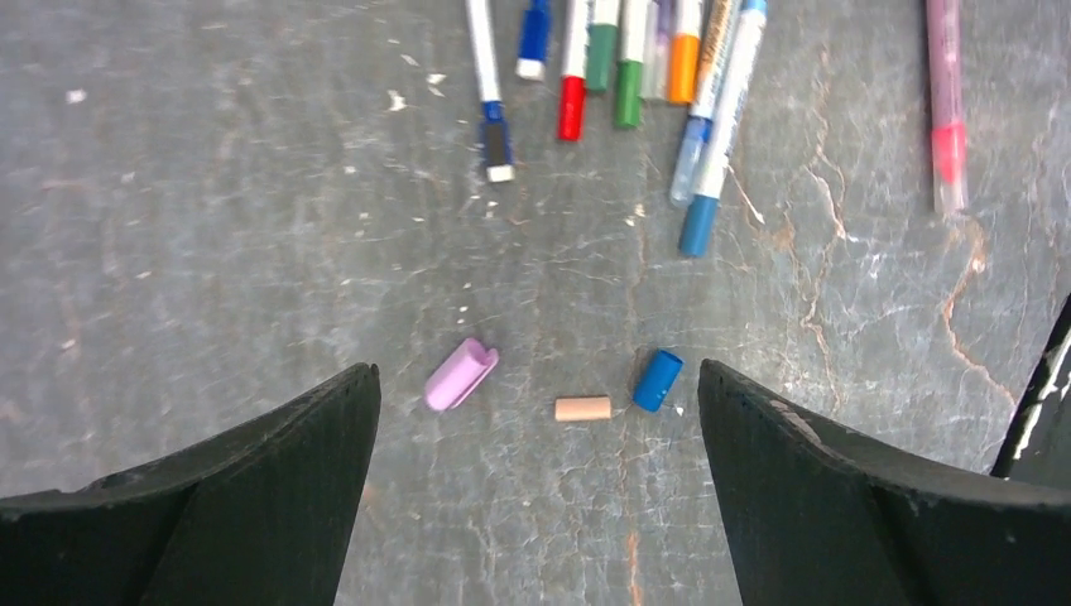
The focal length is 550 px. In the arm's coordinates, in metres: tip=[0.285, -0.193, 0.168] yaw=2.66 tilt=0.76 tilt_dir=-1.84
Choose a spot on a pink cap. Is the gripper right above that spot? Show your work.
Pink cap: at (470, 362)
Where the gripper would land: (595, 298)
Error right in the image ≈ -0.064 m
Error up in the image ≈ -0.032 m
Image right, in the arm's axes = (cos(yaw), sin(yaw)) = (cos(2.66), sin(2.66)) = (-0.886, 0.463)
Image up, in the arm's axes = (-sin(yaw), cos(yaw)) = (-0.463, -0.886)
Move = error right × image right + error up × image up = -0.064 × (-0.886, 0.463) + (-0.032) × (-0.463, -0.886) = (0.072, -0.001) m
New position = tip + move = (0.285, -0.193) + (0.072, -0.001) = (0.357, -0.194) m
Length of the move = √(0.072² + (-0.001)²) = 0.072 m
Lined up (within 0.02 m)? 0.072 ≥ 0.02, so no
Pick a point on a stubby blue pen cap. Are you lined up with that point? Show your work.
Stubby blue pen cap: at (663, 369)
Where the gripper would land: (595, 298)
Error right in the image ≈ 0.036 m
Error up in the image ≈ -0.035 m
Image right, in the arm's axes = (cos(yaw), sin(yaw)) = (cos(2.66), sin(2.66)) = (-0.886, 0.463)
Image up, in the arm's axes = (-sin(yaw), cos(yaw)) = (-0.463, -0.886)
Move = error right × image right + error up × image up = 0.036 × (-0.886, 0.463) + (-0.035) × (-0.463, -0.886) = (-0.016, 0.048) m
New position = tip + move = (0.285, -0.193) + (-0.016, 0.048) = (0.269, -0.145) m
Length of the move = √((-0.016)² + 0.048²) = 0.051 m
Lined up (within 0.02 m)? 0.051 ≥ 0.02, so no
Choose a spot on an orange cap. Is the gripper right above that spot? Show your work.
Orange cap: at (686, 43)
Where the gripper would land: (595, 298)
Error right in the image ≈ 0.044 m
Error up in the image ≈ 0.125 m
Image right, in the arm's axes = (cos(yaw), sin(yaw)) = (cos(2.66), sin(2.66)) = (-0.886, 0.463)
Image up, in the arm's axes = (-sin(yaw), cos(yaw)) = (-0.463, -0.886)
Move = error right × image right + error up × image up = 0.044 × (-0.886, 0.463) + 0.125 × (-0.463, -0.886) = (-0.097, -0.090) m
New position = tip + move = (0.285, -0.193) + (-0.097, -0.090) = (0.188, -0.283) m
Length of the move = √((-0.097)² + (-0.090)²) = 0.132 m
Lined up (within 0.02 m)? 0.132 ≥ 0.02, so no
